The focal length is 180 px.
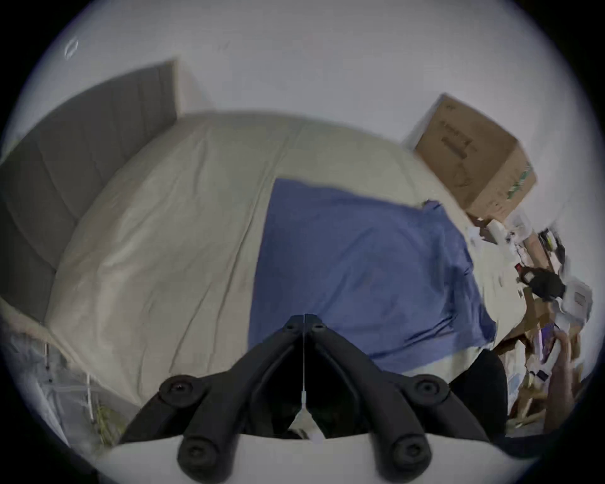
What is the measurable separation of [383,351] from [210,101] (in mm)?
1233

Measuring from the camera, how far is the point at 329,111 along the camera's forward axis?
817mm

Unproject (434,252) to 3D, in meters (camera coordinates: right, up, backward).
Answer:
(0.335, -0.025, -0.378)

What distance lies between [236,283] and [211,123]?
0.777 m

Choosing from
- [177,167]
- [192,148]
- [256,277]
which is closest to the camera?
[256,277]

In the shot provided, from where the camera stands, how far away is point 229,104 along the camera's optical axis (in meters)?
0.734

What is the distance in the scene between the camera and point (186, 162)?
16.68 inches

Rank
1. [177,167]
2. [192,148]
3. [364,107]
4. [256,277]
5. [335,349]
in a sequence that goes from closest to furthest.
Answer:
[335,349]
[256,277]
[177,167]
[192,148]
[364,107]

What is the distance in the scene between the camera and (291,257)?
0.308 metres

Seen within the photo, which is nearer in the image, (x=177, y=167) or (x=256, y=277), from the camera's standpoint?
(x=256, y=277)

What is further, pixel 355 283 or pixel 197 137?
pixel 197 137

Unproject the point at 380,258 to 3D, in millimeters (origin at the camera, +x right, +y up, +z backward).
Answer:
(160, -32, -345)

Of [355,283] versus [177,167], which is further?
[177,167]

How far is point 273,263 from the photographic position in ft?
0.968

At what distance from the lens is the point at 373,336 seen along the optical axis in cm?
25.1

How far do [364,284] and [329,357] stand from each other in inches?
10.18

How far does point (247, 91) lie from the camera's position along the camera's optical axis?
0.692 m

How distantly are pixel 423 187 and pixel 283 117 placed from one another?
29.09 inches

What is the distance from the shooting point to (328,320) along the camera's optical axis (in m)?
0.256

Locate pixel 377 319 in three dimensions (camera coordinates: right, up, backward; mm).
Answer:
(126, -130, -269)

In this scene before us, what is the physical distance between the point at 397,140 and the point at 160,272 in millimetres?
1330

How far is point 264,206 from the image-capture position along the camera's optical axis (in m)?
0.367

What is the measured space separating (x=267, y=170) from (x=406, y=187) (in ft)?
1.581
